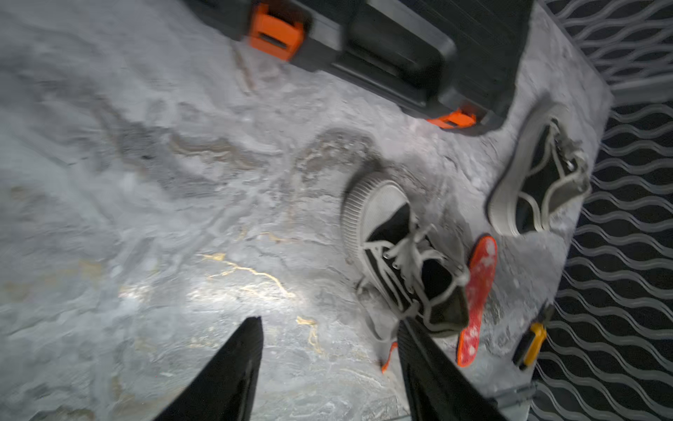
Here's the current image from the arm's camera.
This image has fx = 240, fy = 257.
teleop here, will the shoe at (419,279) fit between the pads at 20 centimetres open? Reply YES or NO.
YES.
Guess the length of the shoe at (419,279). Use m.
0.227 metres.
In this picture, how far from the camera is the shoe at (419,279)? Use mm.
255 millimetres.
